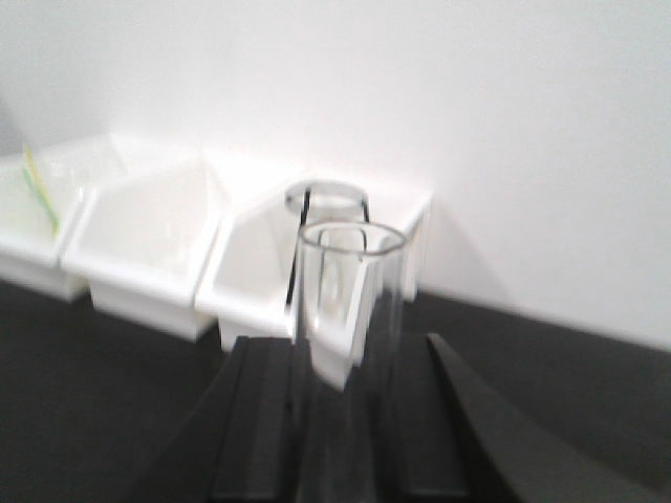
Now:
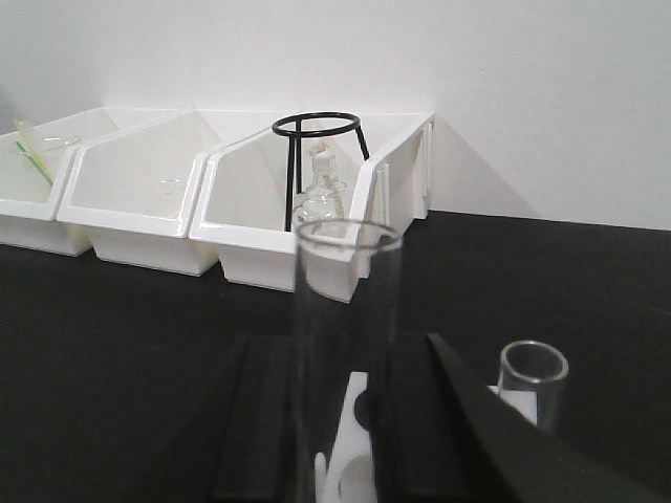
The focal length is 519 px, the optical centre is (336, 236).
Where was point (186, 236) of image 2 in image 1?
[191, 299]
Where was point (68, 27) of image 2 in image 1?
[84, 60]
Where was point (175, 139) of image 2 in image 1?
[180, 187]
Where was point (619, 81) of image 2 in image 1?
[607, 198]
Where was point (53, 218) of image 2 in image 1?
[55, 260]
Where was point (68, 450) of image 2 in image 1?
out of view
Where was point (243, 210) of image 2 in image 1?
[247, 274]
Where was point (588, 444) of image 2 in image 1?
out of view
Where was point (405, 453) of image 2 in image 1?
on the gripper
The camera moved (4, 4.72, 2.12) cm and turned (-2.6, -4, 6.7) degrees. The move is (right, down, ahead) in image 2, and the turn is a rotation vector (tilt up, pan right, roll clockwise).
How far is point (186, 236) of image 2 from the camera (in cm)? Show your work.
Match in image 1: (191, 299)
Lens distortion: small
Without the rotation = (191, 299) rotated by (2.6, 4, -6.7) degrees = (237, 288)
Parallax in y = 288 - 236 = 52 px
Pixels from centre = 288 - 236 = 52 px
Depth = (focal length × move down - pixels from centre × move ahead) / parallax = (519 × 4.72 - 52 × 2.12) / 52 = (2449.68 - 110.24) / 52 = 2339.44 / 52 = 45.0 cm
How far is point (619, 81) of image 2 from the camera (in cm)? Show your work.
Match in image 1: (607, 198)
Lens distortion: small
Without the rotation = (607, 198) rotated by (2.6, 4, -6.7) degrees = (649, 137)
Parallax in y = 137 - 81 = 56 px
Pixels from centre = 137 - 236 = -99 px
Depth = (focal length × move down - pixels from centre × move ahead) / parallax = (519 × 4.72 - (-99) × 2.12) / 56 = (2449.68 - (-209.88)) / 56 = 2659.56 / 56 = 47.5 cm
